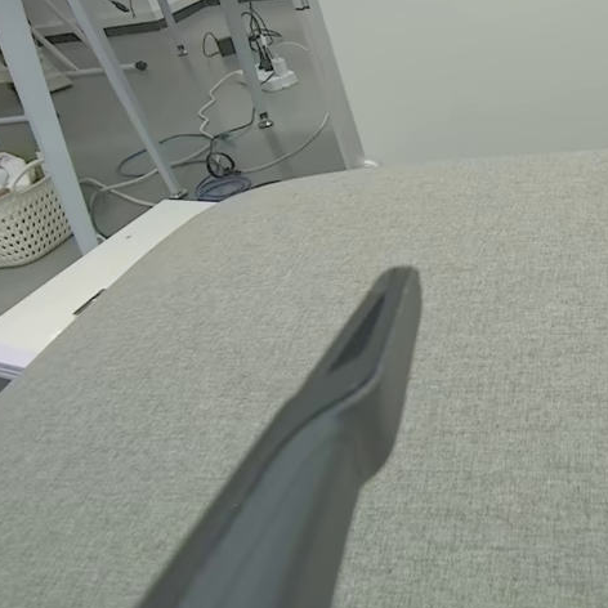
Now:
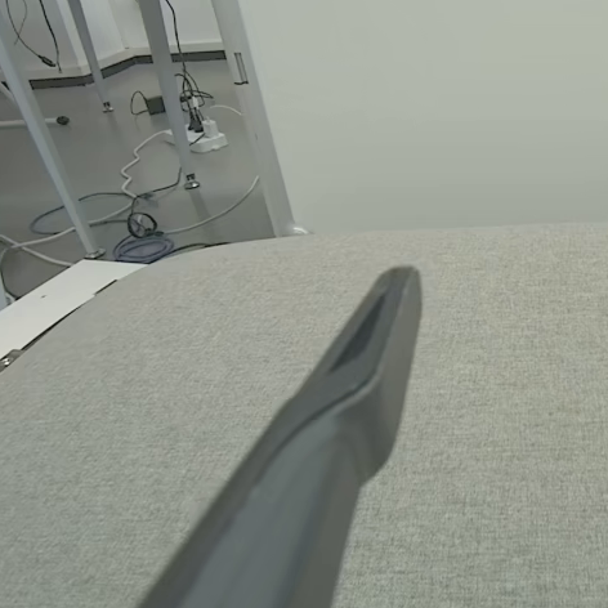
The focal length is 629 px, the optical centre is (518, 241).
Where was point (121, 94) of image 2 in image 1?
[193, 37]
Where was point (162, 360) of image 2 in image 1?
[233, 302]
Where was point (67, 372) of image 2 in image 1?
[138, 316]
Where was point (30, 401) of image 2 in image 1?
[102, 346]
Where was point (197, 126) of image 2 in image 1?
[267, 65]
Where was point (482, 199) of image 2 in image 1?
[560, 123]
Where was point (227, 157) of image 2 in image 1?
[297, 95]
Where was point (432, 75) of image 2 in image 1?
out of view
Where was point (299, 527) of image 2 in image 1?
on the gripper
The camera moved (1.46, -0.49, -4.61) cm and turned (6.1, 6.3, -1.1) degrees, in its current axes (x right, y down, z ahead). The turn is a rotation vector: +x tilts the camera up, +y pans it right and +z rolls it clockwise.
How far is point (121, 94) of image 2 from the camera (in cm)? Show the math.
Match in image 1: (193, 37)
Lens distortion: small
Without the rotation = (193, 37) rotated by (-6.1, -6.3, 1.1) degrees = (115, 91)
Shift in x = 115 - 121 = -6 px, too small to triangulate
Estimated depth ≈ 249.6 cm
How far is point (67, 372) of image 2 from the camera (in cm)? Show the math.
Match in image 1: (138, 316)
Lens distortion: too large to triangulate
Estimated depth ≈ 37.1 cm
